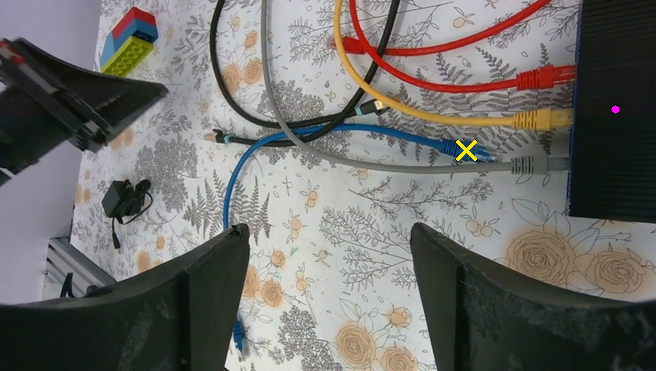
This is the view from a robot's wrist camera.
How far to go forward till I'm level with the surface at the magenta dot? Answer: ~7.5 cm.
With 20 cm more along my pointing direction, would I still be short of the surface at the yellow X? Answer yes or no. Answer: No.
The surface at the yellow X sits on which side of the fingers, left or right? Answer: Right.
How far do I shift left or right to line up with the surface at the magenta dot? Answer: 16.4 cm right.
